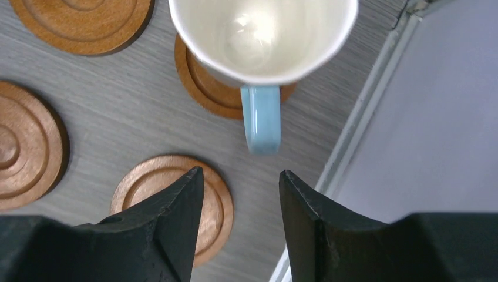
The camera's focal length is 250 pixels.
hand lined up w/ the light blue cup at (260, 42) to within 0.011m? no
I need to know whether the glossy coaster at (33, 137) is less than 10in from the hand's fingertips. yes
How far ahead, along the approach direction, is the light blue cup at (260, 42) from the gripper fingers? around 12.0cm
